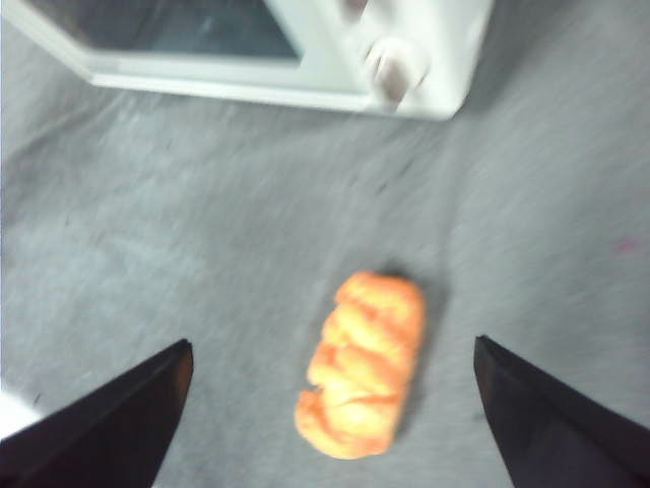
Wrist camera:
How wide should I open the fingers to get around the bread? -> Around 5.9 cm, I'd say.
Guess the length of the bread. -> 10.6 cm or so.
